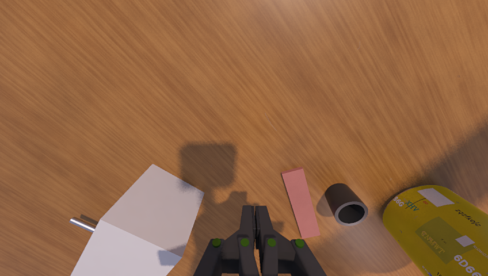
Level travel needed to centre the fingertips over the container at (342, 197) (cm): 9.8
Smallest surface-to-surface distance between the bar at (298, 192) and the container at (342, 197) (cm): 1.5
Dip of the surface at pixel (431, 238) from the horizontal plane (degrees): 90
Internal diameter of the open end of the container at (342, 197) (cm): 2.4
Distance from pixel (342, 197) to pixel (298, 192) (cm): 4.1
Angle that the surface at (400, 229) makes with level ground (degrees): 90
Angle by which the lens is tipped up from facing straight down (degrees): 23
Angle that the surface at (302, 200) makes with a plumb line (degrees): 90
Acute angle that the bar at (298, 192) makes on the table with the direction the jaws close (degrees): 70
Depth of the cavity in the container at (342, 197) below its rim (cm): 2.7
